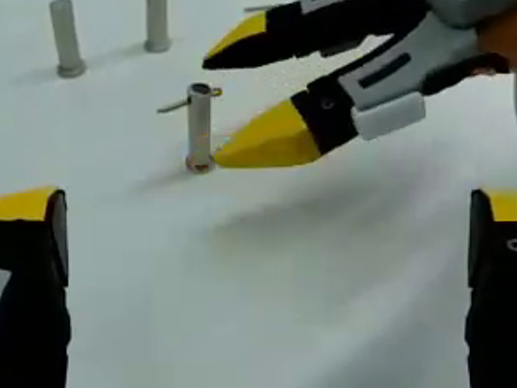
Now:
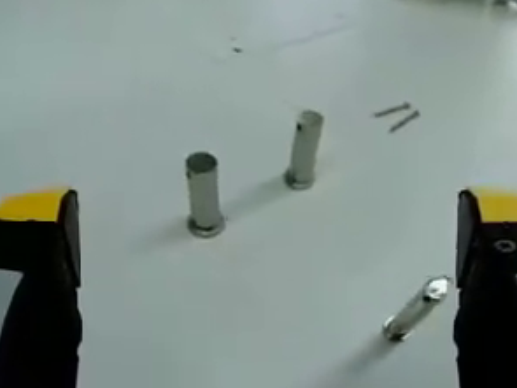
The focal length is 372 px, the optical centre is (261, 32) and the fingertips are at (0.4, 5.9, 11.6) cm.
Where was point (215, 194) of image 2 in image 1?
[75, 46]
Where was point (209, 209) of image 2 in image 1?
[71, 55]
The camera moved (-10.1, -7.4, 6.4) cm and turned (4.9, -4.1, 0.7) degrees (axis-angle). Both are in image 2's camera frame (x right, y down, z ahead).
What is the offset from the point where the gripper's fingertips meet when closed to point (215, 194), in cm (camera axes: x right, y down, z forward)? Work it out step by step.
Same point in image 1: (75, 46)
Lens distortion: too large to triangulate
Depth ≈ 22.0 cm
Right of the camera ≈ -3.0 cm
Down from the camera ≈ 10.3 cm
From the fingertips = (right, down, depth) − fingertips = (-3.0, 10.3, 22.0) − (0.4, 5.9, 11.6) = (-3.4, 4.4, 10.4) cm
Between the fingers? no
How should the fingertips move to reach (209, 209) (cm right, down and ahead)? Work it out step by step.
Same point in image 1: (71, 55)
Lens distortion: too large to triangulate
Depth ≈ 22.1 cm
Right of the camera ≈ -3.4 cm
Down from the camera ≈ 11.5 cm
From the fingertips = (right, down, depth) − fingertips = (-3.4, 11.5, 22.1) − (0.4, 5.9, 11.6) = (-3.8, 5.6, 10.5) cm
Between the fingers? no
